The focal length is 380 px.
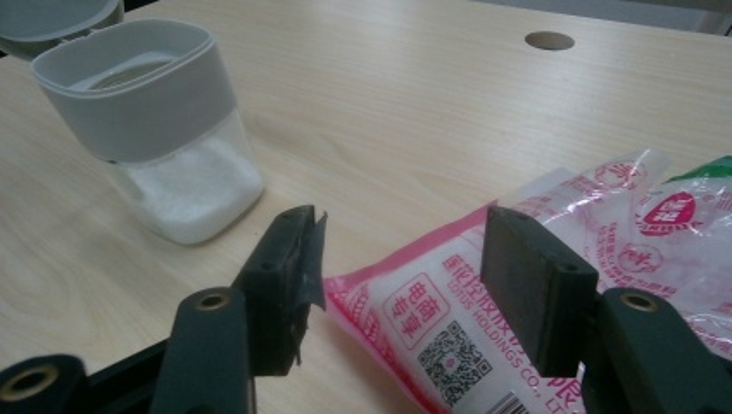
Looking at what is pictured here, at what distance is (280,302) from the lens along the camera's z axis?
7.1 cm

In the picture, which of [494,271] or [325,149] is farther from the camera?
[325,149]

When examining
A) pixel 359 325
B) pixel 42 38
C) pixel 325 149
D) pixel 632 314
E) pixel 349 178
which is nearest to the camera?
pixel 632 314

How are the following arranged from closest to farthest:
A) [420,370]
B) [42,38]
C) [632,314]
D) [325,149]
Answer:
[632,314], [420,370], [42,38], [325,149]

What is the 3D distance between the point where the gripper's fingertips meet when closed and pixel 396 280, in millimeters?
51

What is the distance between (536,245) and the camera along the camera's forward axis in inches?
3.08

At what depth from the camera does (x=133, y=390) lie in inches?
2.40

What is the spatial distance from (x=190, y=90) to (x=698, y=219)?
0.22 meters

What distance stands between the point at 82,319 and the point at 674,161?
1.263 feet

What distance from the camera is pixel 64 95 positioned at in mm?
156

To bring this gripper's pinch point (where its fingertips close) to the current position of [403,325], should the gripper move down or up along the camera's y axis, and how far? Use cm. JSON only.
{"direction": "down", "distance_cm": 3.7}

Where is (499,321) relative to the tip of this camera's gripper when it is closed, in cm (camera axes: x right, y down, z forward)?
(3.6, 3.0, 1.3)

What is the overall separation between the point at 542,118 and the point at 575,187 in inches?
6.23

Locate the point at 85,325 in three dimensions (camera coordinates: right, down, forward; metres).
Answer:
(-0.148, 0.062, 0.197)

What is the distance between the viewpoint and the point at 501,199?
0.24m

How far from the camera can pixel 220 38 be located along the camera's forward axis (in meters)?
0.45

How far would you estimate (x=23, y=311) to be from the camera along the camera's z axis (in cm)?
20.5

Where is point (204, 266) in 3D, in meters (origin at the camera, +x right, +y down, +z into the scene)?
(-0.093, 0.034, 0.218)

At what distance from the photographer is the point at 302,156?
285 millimetres

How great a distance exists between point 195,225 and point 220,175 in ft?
0.11

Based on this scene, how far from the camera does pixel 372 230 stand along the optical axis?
0.757ft

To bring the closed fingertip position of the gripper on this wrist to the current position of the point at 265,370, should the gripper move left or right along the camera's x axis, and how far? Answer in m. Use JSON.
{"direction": "left", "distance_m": 0.029}

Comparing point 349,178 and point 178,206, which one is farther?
point 349,178

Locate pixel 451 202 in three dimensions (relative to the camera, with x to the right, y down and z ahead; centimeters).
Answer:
(5.6, -0.4, 24.3)

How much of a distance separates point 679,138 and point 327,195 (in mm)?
264

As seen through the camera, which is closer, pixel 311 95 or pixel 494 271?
pixel 494 271

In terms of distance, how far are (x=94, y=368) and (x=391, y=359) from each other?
14.6 centimetres
